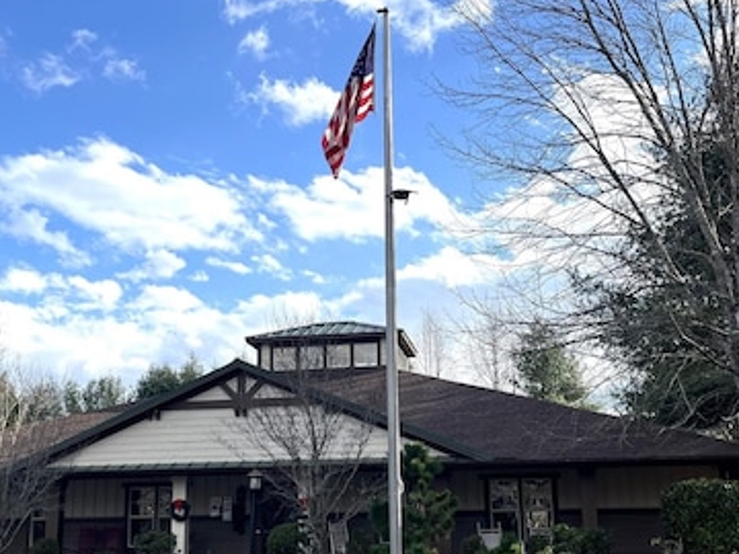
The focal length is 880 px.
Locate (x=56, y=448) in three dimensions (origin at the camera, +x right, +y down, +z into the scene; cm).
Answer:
(-720, 395, 1978)

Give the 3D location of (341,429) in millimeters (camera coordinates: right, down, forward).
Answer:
(-585, 3206, 18177)

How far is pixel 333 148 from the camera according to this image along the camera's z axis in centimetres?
1216

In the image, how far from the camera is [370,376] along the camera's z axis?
23.1 m

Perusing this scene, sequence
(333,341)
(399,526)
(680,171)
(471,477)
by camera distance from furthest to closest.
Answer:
(333,341)
(471,477)
(680,171)
(399,526)

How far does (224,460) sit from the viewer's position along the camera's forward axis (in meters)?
19.7

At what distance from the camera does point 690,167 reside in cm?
1715

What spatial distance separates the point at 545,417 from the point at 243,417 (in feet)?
23.4

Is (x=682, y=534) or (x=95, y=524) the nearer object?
(x=682, y=534)

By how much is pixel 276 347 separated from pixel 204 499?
4.75m

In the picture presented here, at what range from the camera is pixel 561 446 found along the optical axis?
735 inches

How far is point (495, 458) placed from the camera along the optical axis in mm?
18085

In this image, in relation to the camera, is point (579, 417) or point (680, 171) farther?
point (579, 417)

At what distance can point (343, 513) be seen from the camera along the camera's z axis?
1777 centimetres

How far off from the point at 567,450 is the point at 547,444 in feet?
1.98

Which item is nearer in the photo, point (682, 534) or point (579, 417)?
point (682, 534)

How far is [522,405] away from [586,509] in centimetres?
393

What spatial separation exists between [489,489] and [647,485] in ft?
11.2

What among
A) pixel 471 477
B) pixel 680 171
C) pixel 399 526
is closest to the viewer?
pixel 399 526

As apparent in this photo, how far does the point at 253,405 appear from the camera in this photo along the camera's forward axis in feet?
65.4

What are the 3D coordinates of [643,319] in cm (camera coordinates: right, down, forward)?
(499, 78, 1615)

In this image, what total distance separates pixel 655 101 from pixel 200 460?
12341 mm

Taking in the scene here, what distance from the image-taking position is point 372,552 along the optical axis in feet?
39.8
